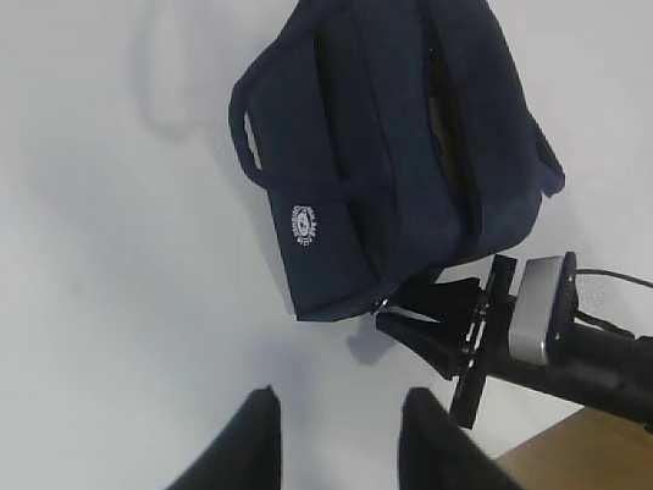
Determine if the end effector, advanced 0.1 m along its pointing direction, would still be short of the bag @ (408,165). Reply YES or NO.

YES

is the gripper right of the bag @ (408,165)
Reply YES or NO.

NO

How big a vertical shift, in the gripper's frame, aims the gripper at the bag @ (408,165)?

0.012 m up

